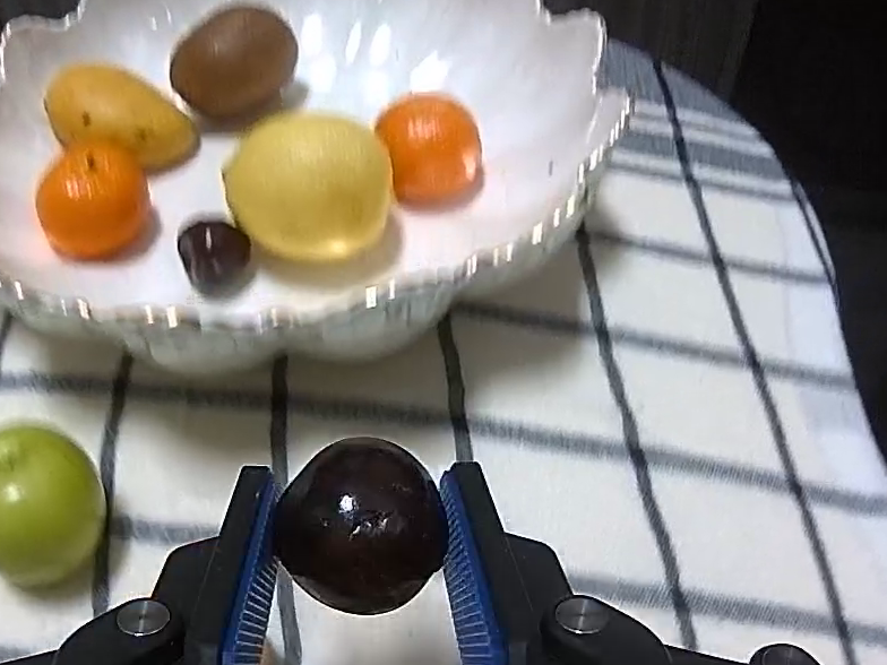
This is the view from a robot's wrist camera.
(1) Given the larger dark plum at (362,526) and the lemon at (310,183), return the one farther from the camera.
Solution: lemon
(2) Does a 4 centimetres opening suffice to grasp the small dark plum at (215,253) across its width?
Solution: Yes.
(3) Need depth of the yellow mango at (117,117) from the camera. Report lengths in centimetres.
Solution: 28.9
(4) At what distance from the camera does the brown kiwi at (233,61) appear (centimetres)?
Solution: 30.6
(5) What's nearer the camera in this picture, the small dark plum at (215,253) or the green apple at (28,502)?
Solution: green apple
